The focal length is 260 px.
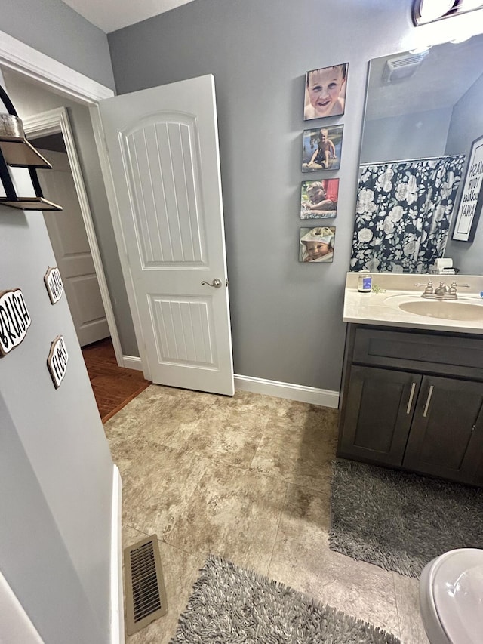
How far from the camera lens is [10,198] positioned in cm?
62

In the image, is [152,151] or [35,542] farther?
[152,151]

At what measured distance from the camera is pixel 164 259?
1882mm

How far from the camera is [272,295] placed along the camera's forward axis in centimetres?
187

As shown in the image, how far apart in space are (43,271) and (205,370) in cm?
144

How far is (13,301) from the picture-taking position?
0.61 metres

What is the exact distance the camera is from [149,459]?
1.61m

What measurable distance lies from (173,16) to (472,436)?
8.80ft

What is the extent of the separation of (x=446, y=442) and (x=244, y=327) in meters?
1.33

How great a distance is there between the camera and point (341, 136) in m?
1.43

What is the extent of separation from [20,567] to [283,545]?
1.03m

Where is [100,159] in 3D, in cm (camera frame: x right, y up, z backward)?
(-98, 113, -183)

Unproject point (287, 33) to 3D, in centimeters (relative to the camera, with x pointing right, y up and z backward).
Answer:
(24, 151, -138)

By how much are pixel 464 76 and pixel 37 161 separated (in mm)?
1839

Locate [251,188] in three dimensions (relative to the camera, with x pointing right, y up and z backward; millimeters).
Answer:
(65, 850, -1678)

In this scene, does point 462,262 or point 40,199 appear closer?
point 40,199

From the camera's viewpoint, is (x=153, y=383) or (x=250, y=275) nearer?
(x=250, y=275)

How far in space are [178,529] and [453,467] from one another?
1.34 meters

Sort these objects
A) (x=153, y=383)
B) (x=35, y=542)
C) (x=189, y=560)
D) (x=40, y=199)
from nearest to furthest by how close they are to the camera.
(x=35, y=542) → (x=40, y=199) → (x=189, y=560) → (x=153, y=383)

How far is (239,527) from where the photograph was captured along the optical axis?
1.23 m

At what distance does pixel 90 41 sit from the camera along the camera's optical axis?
157 cm

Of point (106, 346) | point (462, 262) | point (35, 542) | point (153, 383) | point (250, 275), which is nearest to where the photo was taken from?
point (35, 542)

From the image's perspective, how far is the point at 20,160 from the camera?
65 cm
